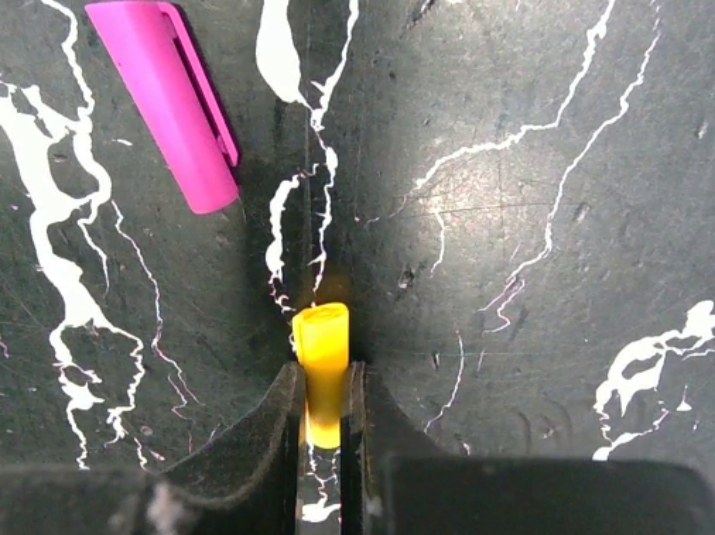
- If the camera swivels sideways, in which direction, right or left, is the pink cap at column 170, row 100 lost before it is ever centred?
= right
- Wiping the photo from its left edge toward its right edge, which gets reached sooner, the pink cap at column 170, row 100 or the yellow cap at column 321, row 369?
= the pink cap
